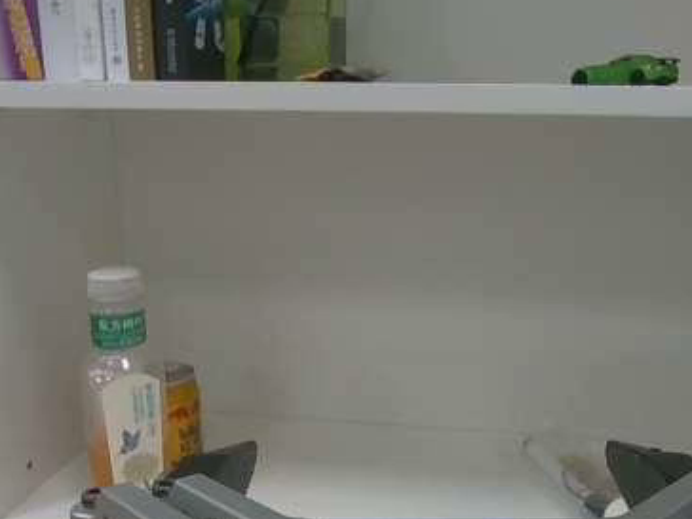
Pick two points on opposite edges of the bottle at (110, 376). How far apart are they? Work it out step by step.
Real span ≈ 5.3 cm
Edge pixels: (86, 376), (156, 376)
Span in the image = 156 - 86 = 70 px
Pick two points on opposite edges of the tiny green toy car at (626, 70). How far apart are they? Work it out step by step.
Real span ≈ 7.3 cm
Edge pixels: (578, 70), (677, 70)
Span in the image = 677 - 578 = 99 px
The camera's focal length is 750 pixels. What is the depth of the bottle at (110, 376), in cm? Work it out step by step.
Depth = focal length * real span / span in the image = 750 * 5.3 / 70 = 56.8 cm
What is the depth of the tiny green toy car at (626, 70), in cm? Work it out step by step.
Depth = focal length * real span / span in the image = 750 * 7.3 / 99 = 55.3 cm
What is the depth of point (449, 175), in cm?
71.6
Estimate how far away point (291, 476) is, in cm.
68.2
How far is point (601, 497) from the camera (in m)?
0.614
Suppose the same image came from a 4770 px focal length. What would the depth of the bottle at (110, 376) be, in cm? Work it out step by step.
Depth = focal length * real span / span in the image = 4770 * 5.3 / 70 = 361.2 cm
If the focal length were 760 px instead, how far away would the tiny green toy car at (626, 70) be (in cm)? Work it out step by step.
Depth = focal length * real span / span in the image = 760 * 7.3 / 99 = 56.0 cm
